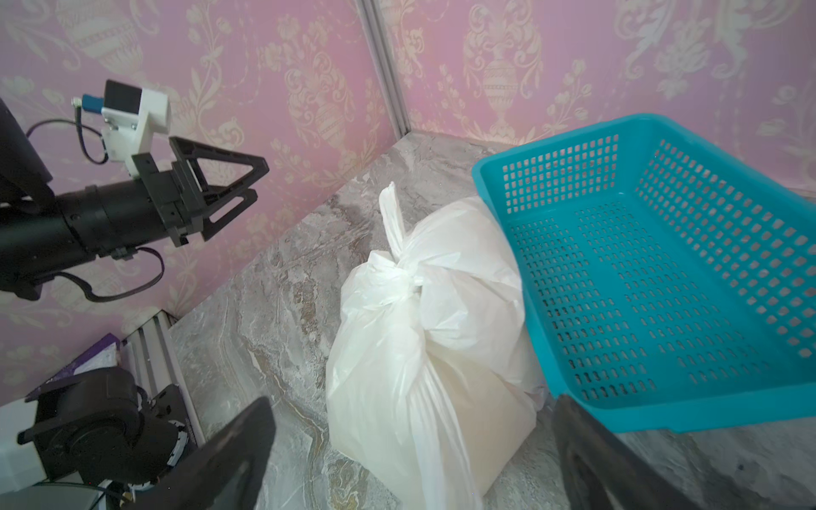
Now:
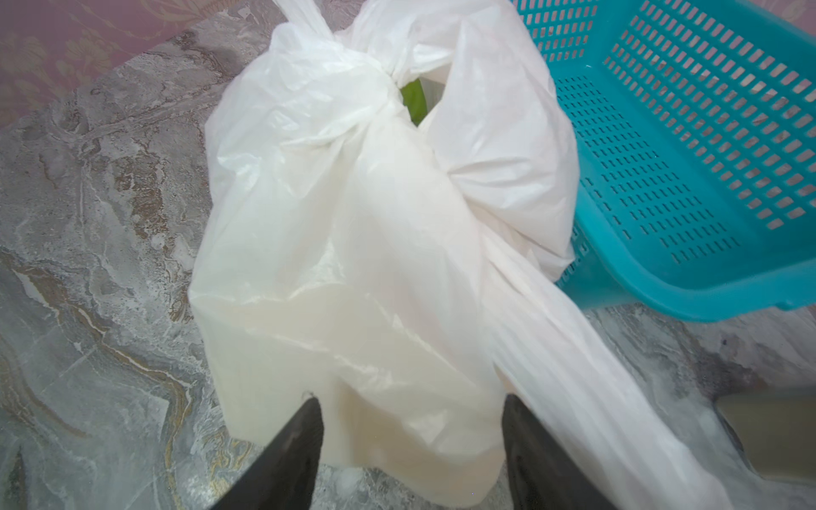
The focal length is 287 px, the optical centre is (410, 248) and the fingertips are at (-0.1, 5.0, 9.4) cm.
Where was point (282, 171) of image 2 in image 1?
[361, 317]
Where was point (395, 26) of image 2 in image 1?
[414, 259]
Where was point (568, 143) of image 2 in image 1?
[494, 317]
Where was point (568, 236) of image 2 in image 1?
[504, 366]
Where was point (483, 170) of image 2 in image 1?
[442, 331]
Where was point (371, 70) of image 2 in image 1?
[403, 277]
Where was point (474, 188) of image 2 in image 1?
[440, 338]
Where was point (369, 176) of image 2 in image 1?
[388, 328]
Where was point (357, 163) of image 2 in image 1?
[386, 321]
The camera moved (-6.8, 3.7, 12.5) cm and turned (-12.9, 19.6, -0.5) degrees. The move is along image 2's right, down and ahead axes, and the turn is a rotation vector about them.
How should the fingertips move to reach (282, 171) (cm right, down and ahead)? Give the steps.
In image 1: (361, 317)
Lens distortion: small, but non-square pixels can throw off triangulation
Depth by eye ≈ 11.7 cm
Right of the camera = (x - centre x) * depth / focal length = (282 - 410) * 11.7 / 287 = -5.2 cm
Down from the camera = (y - centre y) * depth / focal length = (171 - 248) * 11.7 / 287 = -3.1 cm
From the fingertips = (right, down, depth) - fingertips = (-5.2, -3.1, 11.7) - (-0.1, 5.0, 9.4) = (-5.1, -8.1, 2.3) cm
Is that point where the fingertips would close? no
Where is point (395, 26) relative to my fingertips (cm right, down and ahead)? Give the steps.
In image 1: (414, 259)
Lens distortion: small, but non-square pixels can throw off triangulation
Depth by eye ≈ 12.8 cm
Right of the camera ≈ -0.7 cm
Down from the camera ≈ -9.3 cm
From the fingertips = (right, down, depth) - fingertips = (-0.7, -9.3, 12.8) - (-0.1, 5.0, 9.4) = (-0.6, -14.3, 3.4) cm
Is that point where the fingertips would close? no
